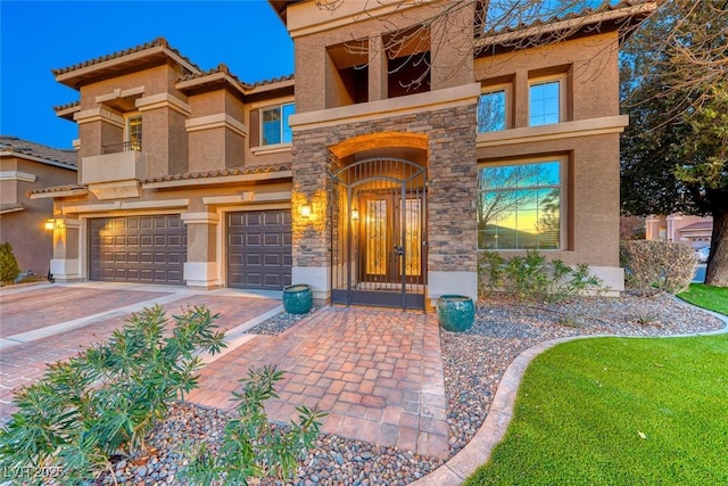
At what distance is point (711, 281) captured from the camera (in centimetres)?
872

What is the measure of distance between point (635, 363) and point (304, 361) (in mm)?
4129

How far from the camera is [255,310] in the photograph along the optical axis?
6.13 meters

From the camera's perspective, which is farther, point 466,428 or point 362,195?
point 362,195

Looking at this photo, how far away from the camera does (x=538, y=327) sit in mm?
4910

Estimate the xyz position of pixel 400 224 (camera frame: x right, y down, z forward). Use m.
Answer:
(0.79, -0.39, 6.09)

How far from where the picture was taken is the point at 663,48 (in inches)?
161

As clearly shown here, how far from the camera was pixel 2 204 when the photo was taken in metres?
10.5

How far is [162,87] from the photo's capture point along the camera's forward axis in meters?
9.12

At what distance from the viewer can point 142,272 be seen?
9.37 metres

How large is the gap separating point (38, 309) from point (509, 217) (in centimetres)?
1173

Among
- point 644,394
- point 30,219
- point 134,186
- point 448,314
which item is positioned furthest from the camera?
point 30,219

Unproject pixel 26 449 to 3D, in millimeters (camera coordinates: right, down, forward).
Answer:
(-1823, 1113, 1535)

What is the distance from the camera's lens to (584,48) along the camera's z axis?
712cm

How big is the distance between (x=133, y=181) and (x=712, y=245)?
1818 cm

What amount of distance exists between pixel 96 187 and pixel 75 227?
1953 millimetres

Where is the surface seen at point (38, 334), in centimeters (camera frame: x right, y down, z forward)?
(-540, 151, 471)

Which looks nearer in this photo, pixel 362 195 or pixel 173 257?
pixel 362 195

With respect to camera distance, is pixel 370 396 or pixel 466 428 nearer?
pixel 466 428

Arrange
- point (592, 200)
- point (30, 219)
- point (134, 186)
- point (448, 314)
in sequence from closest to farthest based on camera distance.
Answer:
point (448, 314) < point (592, 200) < point (134, 186) < point (30, 219)

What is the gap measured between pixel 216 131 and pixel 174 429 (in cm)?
932

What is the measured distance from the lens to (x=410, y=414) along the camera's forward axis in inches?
101

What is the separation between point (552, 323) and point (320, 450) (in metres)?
4.74
